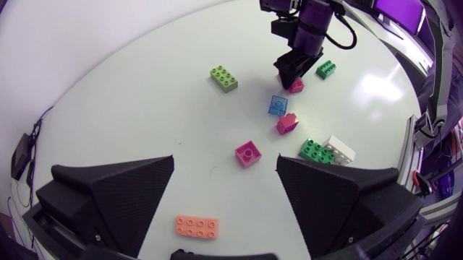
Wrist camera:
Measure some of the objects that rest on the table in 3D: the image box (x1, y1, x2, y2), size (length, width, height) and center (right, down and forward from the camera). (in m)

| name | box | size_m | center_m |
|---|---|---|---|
| pink toy brick | [235, 141, 261, 168] | [0.036, 0.034, 0.024] | [0.026, 0.042, 0.265] |
| pink toy brick | [276, 113, 299, 135] | [0.033, 0.023, 0.031] | [0.099, -0.006, 0.283] |
| green toy brick | [210, 66, 238, 92] | [0.064, 0.034, 0.022] | [-0.017, -0.107, 0.340] |

